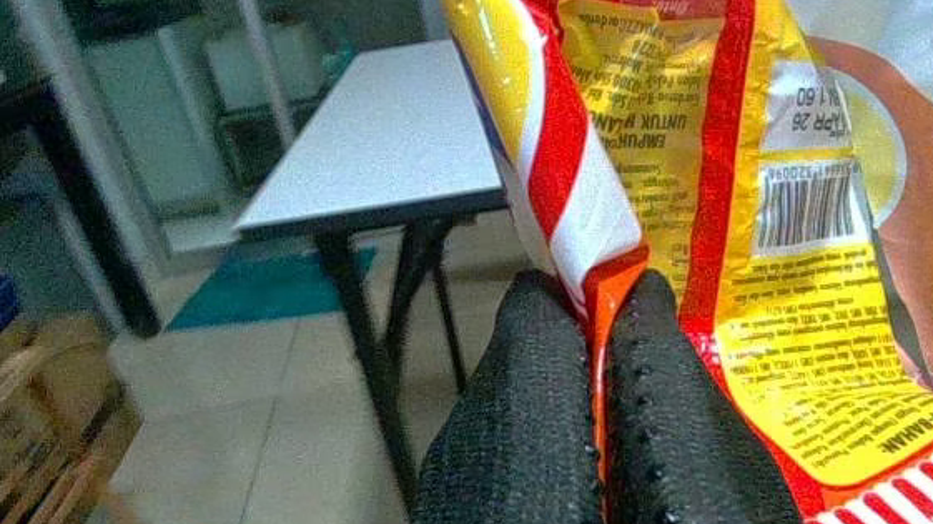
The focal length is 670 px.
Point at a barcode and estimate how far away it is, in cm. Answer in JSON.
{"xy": [807, 207], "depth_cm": 13.2}
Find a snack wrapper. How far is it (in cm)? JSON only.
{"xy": [671, 127], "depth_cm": 12.1}
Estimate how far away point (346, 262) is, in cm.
60.4
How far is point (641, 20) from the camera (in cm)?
10.7
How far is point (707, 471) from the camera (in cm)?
5.9
